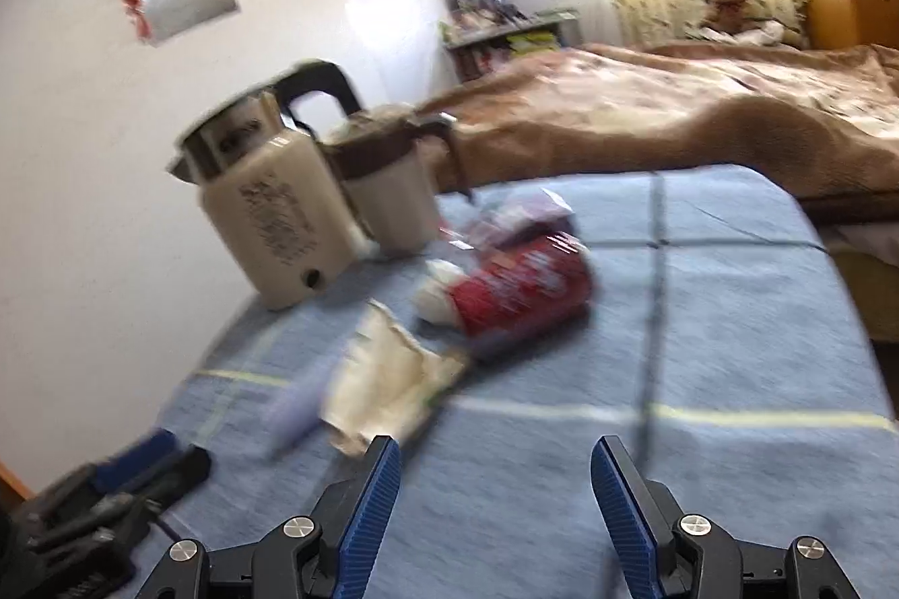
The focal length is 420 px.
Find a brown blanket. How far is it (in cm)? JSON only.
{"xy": [778, 101], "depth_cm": 39.5}
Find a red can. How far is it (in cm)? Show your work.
Pixel: (535, 287)
Edge pixels: (458, 320), (586, 261)
Size in the image = sqrt((586 - 458)^2 + (320 - 261)^2) = 141 px
True size ≈ 7.8 cm
Distance from the camera = focal length * true size / size in the image = 420 * 7.8 / 141 = 23.2 cm
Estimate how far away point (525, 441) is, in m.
0.199
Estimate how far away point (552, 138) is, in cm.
55.4
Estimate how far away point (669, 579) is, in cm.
6.2
